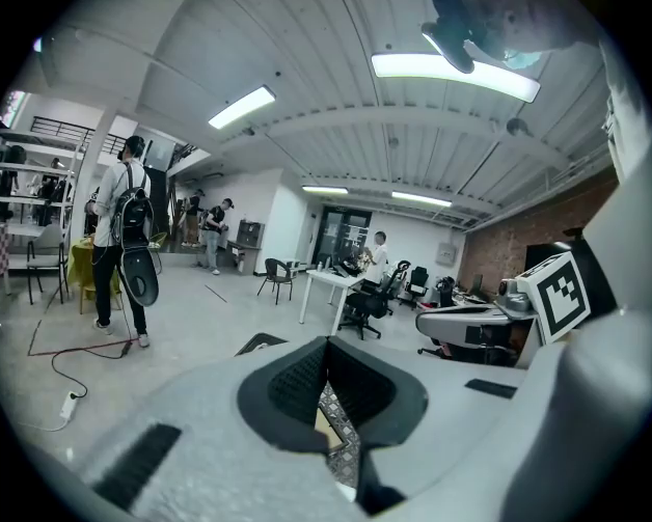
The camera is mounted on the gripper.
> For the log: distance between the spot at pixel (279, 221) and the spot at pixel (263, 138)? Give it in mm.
about 2076 mm
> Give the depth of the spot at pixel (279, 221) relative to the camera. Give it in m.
about 3.890 m
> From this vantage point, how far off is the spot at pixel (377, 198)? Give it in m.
about 3.920 m
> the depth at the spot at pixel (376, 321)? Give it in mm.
about 2693 mm
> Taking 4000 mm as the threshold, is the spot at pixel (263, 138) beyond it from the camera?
no
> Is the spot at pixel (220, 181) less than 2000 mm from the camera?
no
